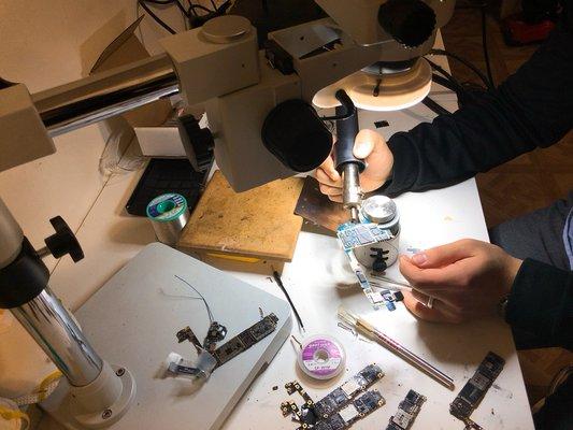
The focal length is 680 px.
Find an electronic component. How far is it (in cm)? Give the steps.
Pixel: (347, 391)
Edges: (316, 414), (380, 368)
Size in the image = sqrt((380 - 316)^2 + (414 - 368)^2) = 79 px
Physical size ≈ 7.7 cm
Distance from the camera = focal length * physical size / size in the image = 680 * 7.7 / 79 = 66.3 cm
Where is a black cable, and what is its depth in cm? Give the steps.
Pixel: (485, 47)
Edges: (482, 8), (491, 86)
Size in the image = sqrt((491 - 482)^2 + (86 - 8)^2) = 79 px
Physical size ≈ 15.1 cm
Distance from the camera = focal length * physical size / size in the image = 680 * 15.1 / 79 = 130.0 cm
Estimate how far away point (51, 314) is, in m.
0.552
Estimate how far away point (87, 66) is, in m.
0.850
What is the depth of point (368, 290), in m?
0.725
